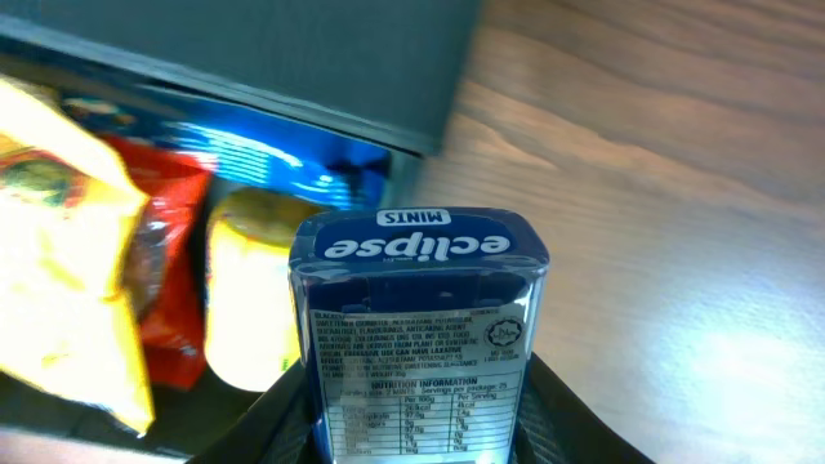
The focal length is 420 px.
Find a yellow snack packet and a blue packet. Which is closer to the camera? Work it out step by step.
Yellow snack packet: at (72, 201), depth ≈ 12.8 cm
Blue packet: at (417, 281), depth ≈ 6.4 cm
Compare the depths: 6.4 < 12.8
Closer to the camera: blue packet
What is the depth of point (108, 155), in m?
0.113
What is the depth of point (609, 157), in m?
0.197
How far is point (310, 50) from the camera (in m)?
0.108
